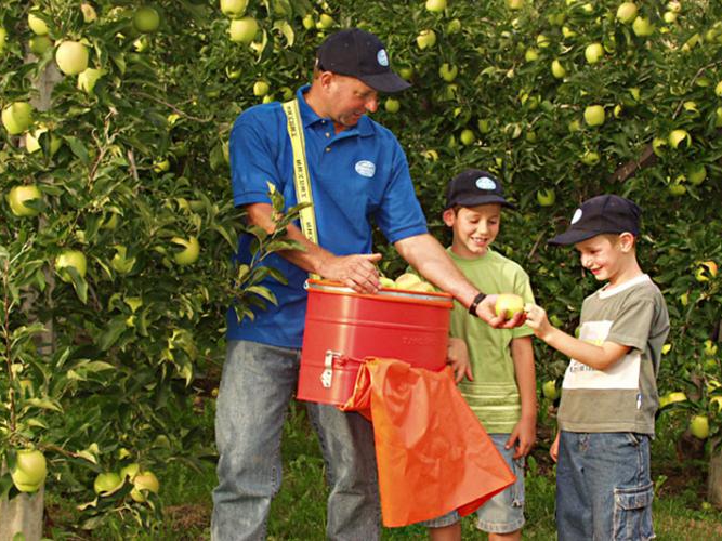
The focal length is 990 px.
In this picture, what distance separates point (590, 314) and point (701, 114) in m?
1.63

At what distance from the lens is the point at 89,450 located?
2.40 meters

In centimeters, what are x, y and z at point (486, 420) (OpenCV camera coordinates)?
(40, 48, 316)

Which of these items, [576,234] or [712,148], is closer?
[576,234]

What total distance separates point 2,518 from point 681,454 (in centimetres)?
350

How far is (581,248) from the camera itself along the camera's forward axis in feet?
10.4

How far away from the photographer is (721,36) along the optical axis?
14.0 ft

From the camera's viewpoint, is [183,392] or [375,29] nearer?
[183,392]

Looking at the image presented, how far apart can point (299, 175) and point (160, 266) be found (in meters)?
0.48

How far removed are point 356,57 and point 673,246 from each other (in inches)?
77.4

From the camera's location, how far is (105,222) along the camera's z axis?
2.45 metres

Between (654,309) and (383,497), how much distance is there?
3.52 feet

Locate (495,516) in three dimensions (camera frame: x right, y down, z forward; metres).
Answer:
(0.42, 0.78, 3.12)

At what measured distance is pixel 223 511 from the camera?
2.78 metres

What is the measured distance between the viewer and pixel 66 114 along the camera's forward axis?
8.13 ft

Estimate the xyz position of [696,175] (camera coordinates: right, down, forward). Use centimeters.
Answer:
(147, -41, 435)

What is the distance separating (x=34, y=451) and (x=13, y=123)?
2.62 ft

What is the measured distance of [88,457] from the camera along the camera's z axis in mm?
2368

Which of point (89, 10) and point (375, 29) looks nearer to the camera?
point (89, 10)

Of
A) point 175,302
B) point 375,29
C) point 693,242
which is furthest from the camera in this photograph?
point 375,29

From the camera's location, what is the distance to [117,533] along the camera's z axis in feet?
8.82

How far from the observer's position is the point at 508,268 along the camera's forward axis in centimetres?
333

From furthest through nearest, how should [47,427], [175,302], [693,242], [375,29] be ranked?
[375,29], [693,242], [175,302], [47,427]
